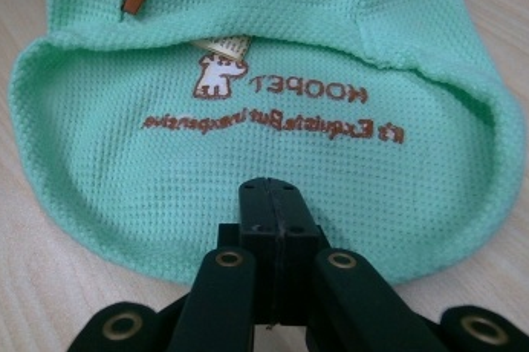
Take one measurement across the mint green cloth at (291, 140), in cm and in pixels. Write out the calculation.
Physical span ≈ 15.2 cm
Edges: (17, 140), (523, 140)
Span in pixels = 523 - 17 = 506 px
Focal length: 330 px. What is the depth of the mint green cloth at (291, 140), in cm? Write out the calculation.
Distance from the camera = focal length × physical span / span in pixels = 330 × 15.2 / 506 = 9.9 cm
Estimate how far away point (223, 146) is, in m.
0.10
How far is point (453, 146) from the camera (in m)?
0.10
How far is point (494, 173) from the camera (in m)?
0.09
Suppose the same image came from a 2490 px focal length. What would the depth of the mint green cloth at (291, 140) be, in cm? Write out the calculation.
Distance from the camera = focal length × physical span / span in pixels = 2490 × 15.2 / 506 = 74.8 cm
